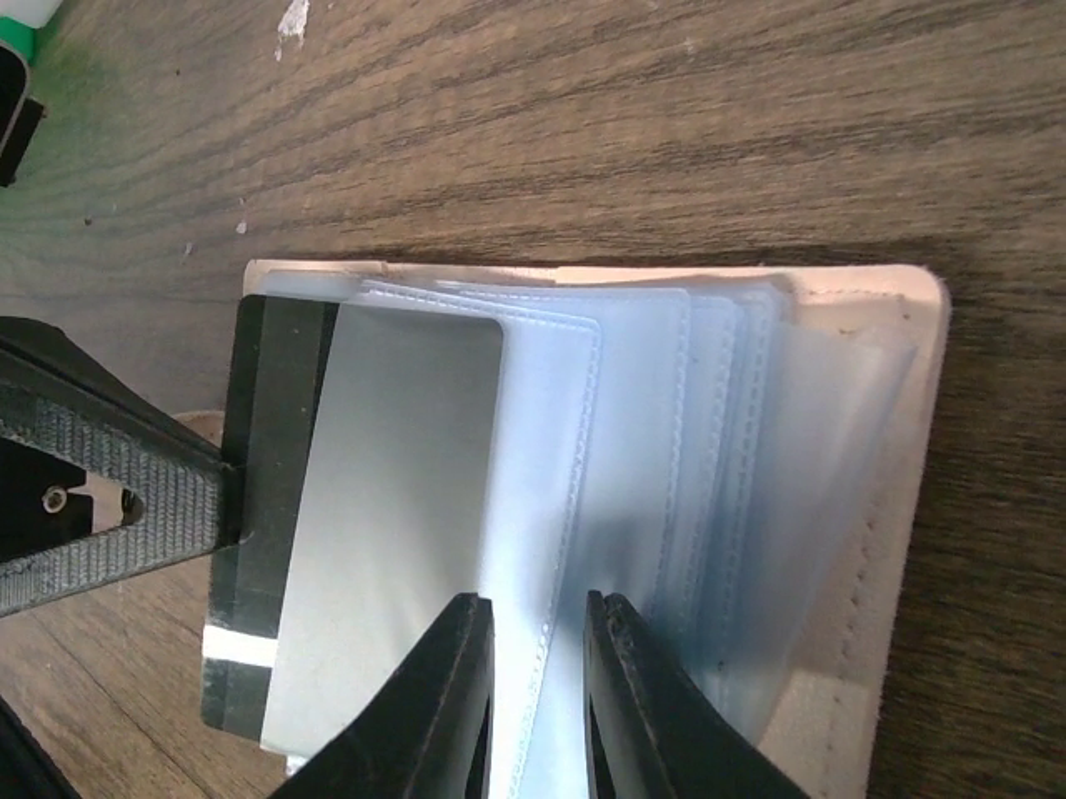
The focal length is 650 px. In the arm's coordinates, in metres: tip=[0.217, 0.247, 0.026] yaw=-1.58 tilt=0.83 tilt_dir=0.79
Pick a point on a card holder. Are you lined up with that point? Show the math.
Card holder: pixel (908, 500)
Where the gripper would land if it went straight down: (566, 625)
Gap right in the picture: about 0.047 m
Gap up in the picture: about 0.020 m
Picture right, in the arm's axes = (cos(yaw), sin(yaw)) = (cos(-1.58), sin(-1.58)) = (-0.009, -1.000)
Picture up, in the arm's axes = (-sin(yaw), cos(yaw)) = (1.000, -0.009)
Move = gap right * picture right + gap up * picture up = 0.047 * (-0.009, -1.000) + 0.020 * (1.000, -0.009) = (0.020, -0.047) m
New position = tip + move = (0.217, 0.247) + (0.020, -0.047) = (0.237, 0.200) m
Length of the move = sqrt(0.020^2 + (-0.047)^2) = 0.051 m
Lined up (within 0.02 m)? 0.051 >= 0.02, so no
